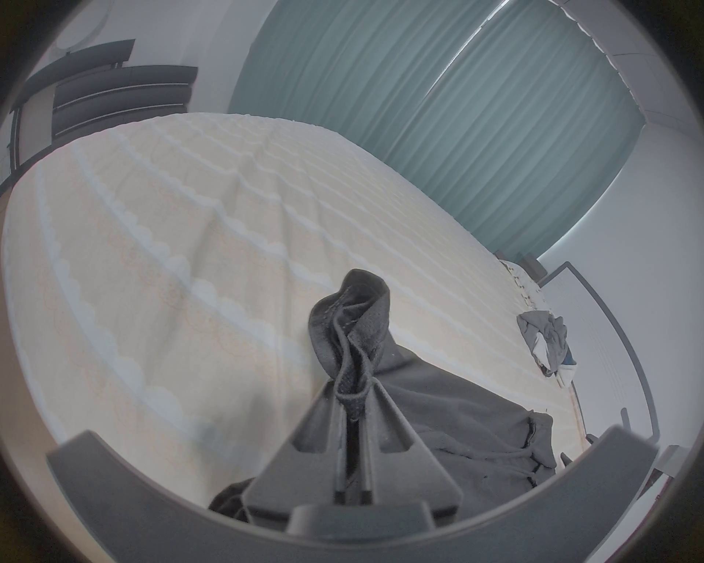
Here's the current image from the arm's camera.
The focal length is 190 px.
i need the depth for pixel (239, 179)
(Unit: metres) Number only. 0.219
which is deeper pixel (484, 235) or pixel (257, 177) pixel (484, 235)
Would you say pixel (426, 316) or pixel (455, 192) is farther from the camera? pixel (455, 192)
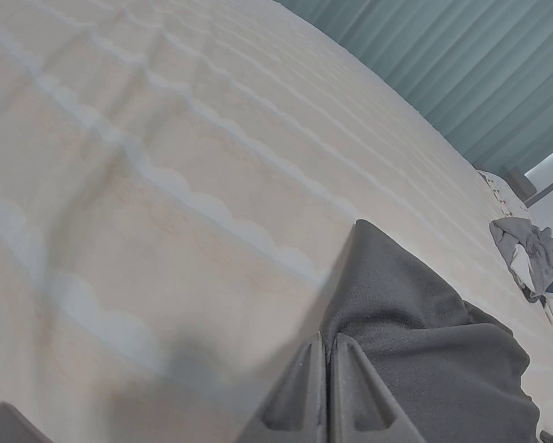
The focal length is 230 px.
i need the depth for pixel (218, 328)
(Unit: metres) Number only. 0.100
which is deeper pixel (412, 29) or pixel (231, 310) pixel (412, 29)
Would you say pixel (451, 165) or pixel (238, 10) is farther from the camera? pixel (451, 165)
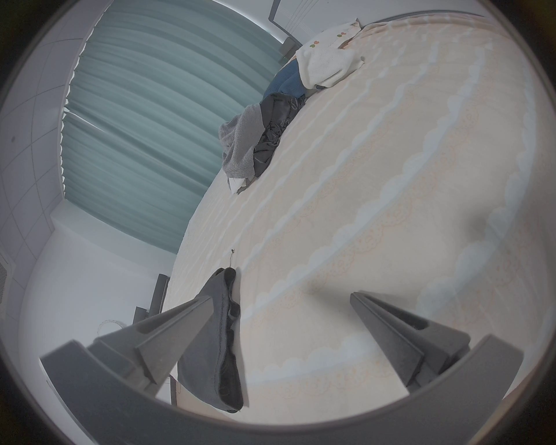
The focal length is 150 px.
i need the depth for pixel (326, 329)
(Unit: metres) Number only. 0.094
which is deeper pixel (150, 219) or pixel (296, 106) pixel (150, 219)
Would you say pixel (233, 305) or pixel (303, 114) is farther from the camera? pixel (303, 114)
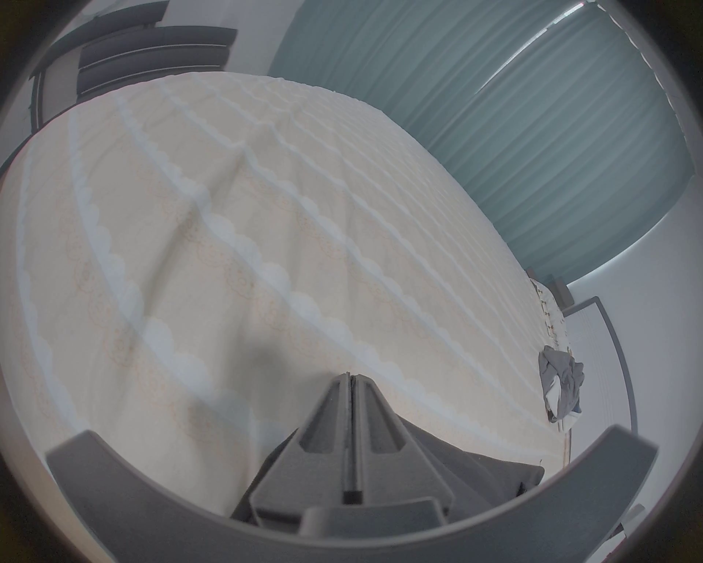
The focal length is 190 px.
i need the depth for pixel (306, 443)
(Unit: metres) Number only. 0.048
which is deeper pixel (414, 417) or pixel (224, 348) pixel (414, 417)
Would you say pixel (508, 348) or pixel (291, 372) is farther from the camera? pixel (508, 348)
